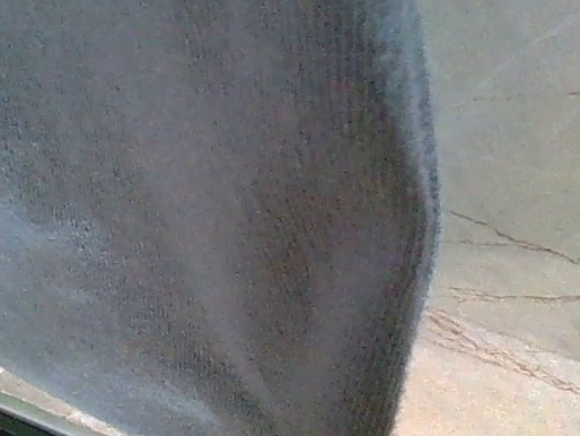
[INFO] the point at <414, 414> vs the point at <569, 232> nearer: The point at <569, 232>.
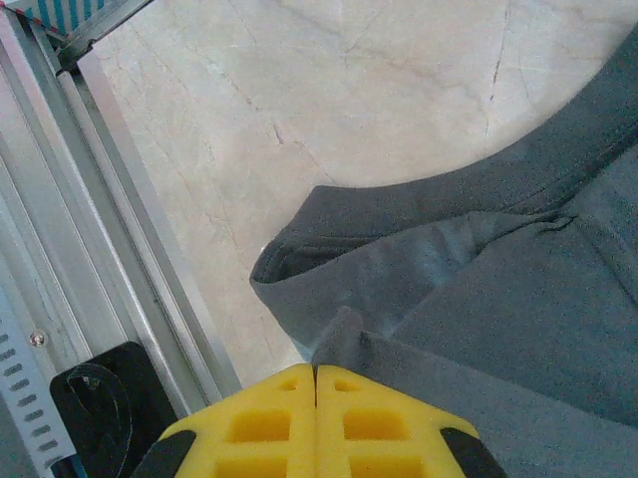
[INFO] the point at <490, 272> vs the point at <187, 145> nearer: The point at <490, 272>.
